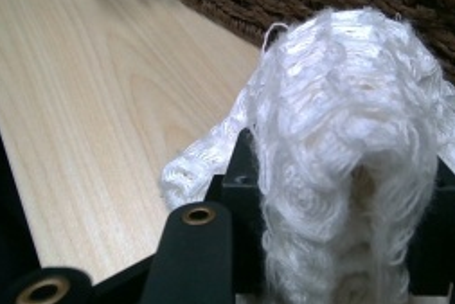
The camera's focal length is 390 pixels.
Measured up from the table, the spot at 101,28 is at 0.0 cm.
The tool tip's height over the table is 5.3 cm.
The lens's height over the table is 14.9 cm.
